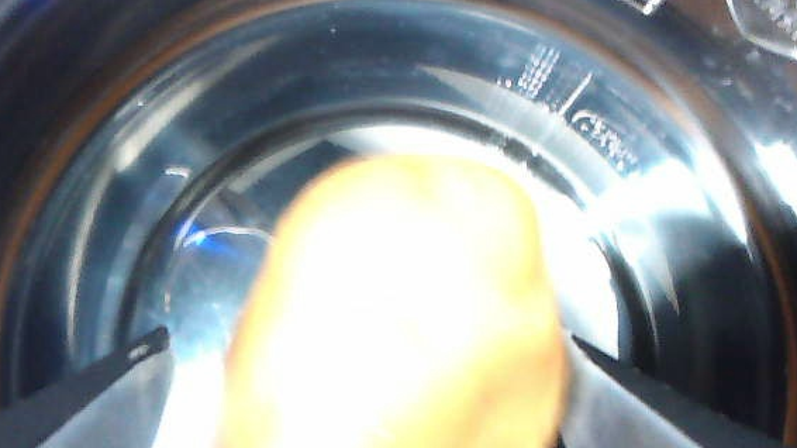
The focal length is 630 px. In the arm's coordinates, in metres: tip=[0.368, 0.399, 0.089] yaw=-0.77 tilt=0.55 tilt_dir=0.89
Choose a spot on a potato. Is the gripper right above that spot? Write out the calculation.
Potato: pixel (393, 365)
Spot straight below the gripper: (361, 343)
Gap right in the picture ≈ 0.007 m
Gap up in the picture ≈ -0.002 m
Picture right, in the arm's axes = (cos(yaw), sin(yaw)) = (cos(-0.77), sin(-0.77)) = (0.718, -0.696)
Picture up, in the arm's axes = (-sin(yaw), cos(yaw)) = (0.696, 0.718)
Move = gap right * picture right + gap up * picture up = 0.007 * (0.718, -0.696) + (-0.002) * (0.696, 0.718) = (0.004, -0.006) m
Target = tip + move = (0.368, 0.399) + (0.004, -0.006) = (0.372, 0.393) m
Length of the move = sqrt(0.004^2 + (-0.006)^2) = 0.007 m
Lined up (within 0.02 m)? 0.007 < 0.02, so yes
